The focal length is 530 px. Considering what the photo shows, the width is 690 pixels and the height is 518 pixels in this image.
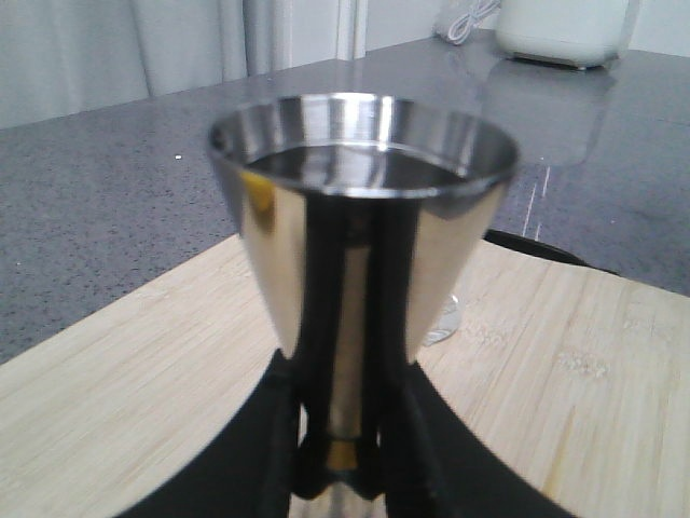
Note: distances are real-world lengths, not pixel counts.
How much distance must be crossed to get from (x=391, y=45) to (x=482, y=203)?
97.8cm

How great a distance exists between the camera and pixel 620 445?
0.186 meters

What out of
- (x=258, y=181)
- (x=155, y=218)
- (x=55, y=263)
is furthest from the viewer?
(x=155, y=218)

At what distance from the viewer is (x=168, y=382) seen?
0.659 feet

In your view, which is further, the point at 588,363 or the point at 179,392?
the point at 588,363

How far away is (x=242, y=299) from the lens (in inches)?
9.77

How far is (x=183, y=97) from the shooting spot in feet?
1.998

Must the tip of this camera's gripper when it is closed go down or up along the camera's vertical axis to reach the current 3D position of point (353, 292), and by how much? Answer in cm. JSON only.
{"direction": "up", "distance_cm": 2.5}

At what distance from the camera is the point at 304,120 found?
0.101 metres

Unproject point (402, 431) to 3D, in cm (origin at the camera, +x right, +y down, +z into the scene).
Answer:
(0.9, 3.0, 8.2)

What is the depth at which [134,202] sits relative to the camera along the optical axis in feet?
1.215

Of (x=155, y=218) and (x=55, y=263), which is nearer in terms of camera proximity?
(x=55, y=263)

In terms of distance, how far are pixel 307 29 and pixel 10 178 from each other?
0.511 m

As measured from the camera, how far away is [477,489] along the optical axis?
67 mm

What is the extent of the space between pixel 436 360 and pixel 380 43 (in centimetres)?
83.3

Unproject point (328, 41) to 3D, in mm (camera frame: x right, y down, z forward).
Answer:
(-27, -304, 832)

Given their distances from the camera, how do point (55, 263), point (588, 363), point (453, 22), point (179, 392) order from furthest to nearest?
point (453, 22) → point (55, 263) → point (588, 363) → point (179, 392)

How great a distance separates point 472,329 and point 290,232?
0.187 m

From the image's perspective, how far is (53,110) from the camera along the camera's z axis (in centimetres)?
52.5

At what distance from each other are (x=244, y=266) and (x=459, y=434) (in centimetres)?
20.9

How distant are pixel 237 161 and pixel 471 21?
1.064m

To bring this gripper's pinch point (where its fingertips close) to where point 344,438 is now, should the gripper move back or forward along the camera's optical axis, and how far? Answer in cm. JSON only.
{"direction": "back", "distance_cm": 2.8}

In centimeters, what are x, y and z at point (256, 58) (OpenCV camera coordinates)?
(-12.3, -24.3, 73.0)

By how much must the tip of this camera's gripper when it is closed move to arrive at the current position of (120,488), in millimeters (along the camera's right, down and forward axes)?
(-68, 43, 46)

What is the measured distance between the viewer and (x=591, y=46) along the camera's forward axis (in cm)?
84.2

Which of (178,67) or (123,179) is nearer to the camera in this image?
(123,179)

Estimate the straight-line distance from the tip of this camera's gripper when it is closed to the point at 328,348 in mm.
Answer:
38
